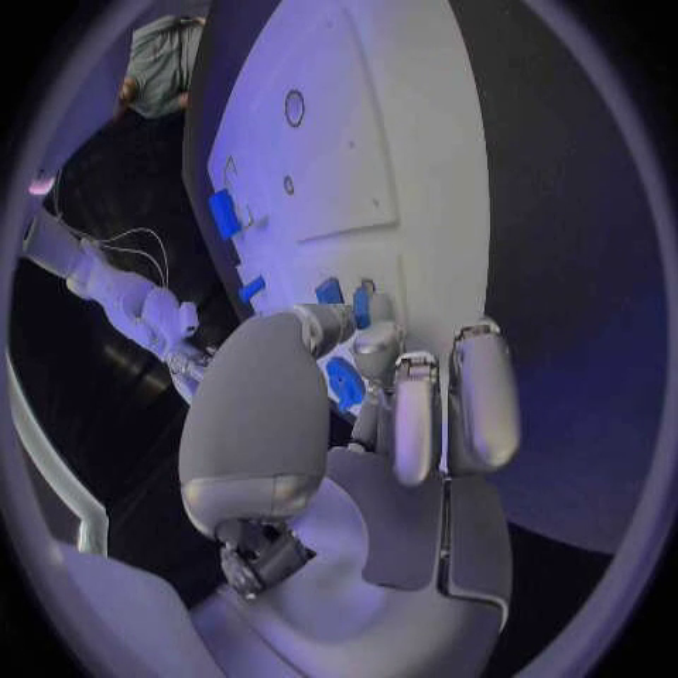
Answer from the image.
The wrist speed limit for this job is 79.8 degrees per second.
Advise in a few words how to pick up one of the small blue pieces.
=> Pinch it gently between the fingertips.
Tell me how far into the scene the point at x=362, y=140 sits, measured from the camera. Tell me briefly.
=> Approximately 8.6 centimeters.
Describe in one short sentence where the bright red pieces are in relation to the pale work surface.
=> The small pieces at the pale work surface are blue, not bright red.
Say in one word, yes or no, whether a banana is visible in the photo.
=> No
What's the distance from my viewpoint to the board @ x=367, y=157? Tell me briefly.
=> About 8.9 centimeters.
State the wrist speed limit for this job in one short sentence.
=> The wrist speed limit is 79.8 degrees per second.
